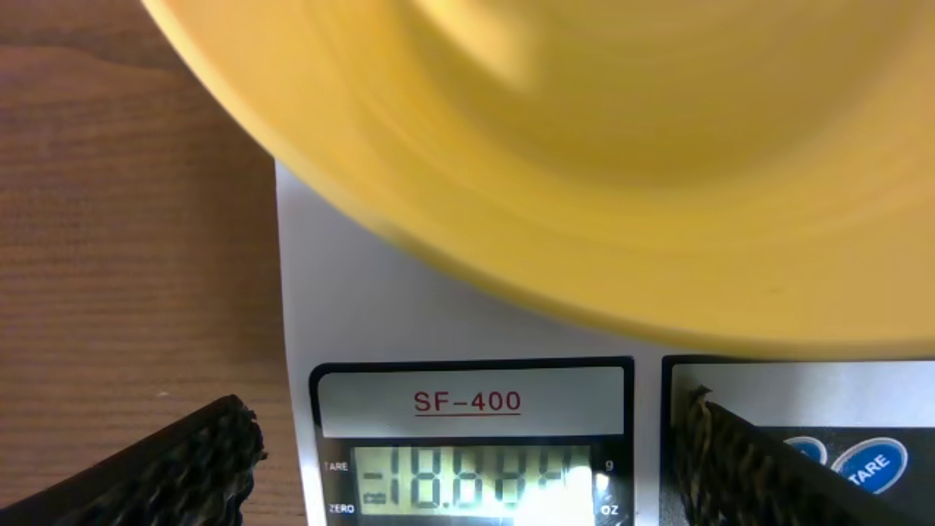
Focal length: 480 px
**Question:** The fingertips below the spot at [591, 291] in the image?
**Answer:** yes

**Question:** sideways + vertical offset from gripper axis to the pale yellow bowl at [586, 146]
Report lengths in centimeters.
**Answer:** 2.0 cm right, 5.5 cm up

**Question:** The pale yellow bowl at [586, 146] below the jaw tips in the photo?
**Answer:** no

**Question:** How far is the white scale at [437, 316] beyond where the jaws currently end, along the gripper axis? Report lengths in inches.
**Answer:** 0.5 in

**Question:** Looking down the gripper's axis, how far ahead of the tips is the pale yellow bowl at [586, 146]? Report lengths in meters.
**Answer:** 0.008 m

